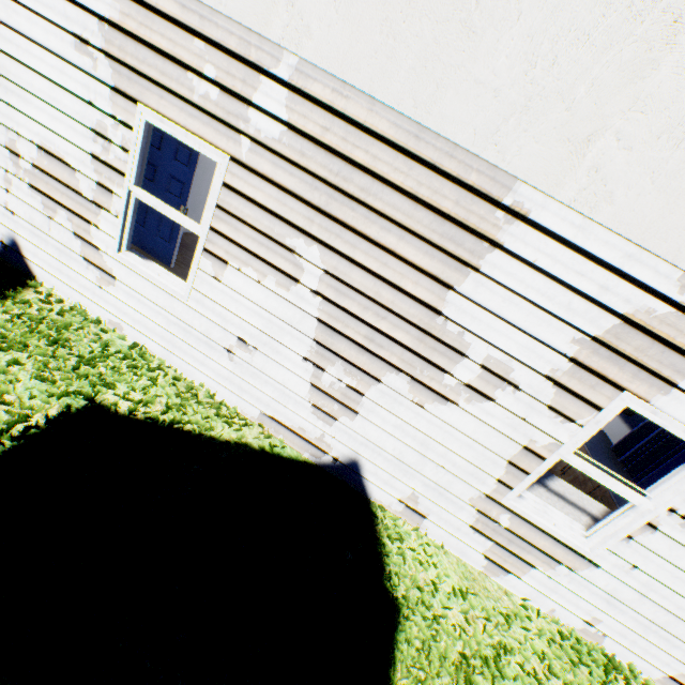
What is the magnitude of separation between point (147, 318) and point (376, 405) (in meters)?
2.89

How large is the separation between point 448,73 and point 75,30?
3413mm

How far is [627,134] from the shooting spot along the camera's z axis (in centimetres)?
230

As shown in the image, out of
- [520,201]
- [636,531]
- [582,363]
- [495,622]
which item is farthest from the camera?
[495,622]

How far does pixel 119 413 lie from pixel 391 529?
312 cm

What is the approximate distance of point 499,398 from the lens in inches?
125

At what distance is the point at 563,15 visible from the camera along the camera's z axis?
2.19 metres

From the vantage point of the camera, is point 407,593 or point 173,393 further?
point 173,393

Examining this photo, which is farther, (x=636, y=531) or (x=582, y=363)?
(x=636, y=531)

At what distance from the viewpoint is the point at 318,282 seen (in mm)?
3303

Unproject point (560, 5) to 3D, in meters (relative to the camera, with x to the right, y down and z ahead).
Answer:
(1.39, -2.14, 2.18)

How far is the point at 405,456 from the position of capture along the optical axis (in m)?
3.71

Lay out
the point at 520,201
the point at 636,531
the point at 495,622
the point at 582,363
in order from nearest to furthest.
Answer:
the point at 520,201 → the point at 582,363 → the point at 636,531 → the point at 495,622

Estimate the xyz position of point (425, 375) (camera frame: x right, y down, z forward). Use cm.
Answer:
(80, 32, 331)

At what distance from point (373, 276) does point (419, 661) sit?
327 cm

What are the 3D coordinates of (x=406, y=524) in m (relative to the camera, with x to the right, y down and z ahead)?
(0.74, 2.13, 4.00)

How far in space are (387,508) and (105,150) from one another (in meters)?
4.92

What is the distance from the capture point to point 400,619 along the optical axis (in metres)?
3.08

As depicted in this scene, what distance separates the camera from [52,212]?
3951mm

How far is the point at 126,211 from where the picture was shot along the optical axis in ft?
12.0

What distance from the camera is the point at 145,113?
3217mm

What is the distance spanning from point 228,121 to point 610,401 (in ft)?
13.5
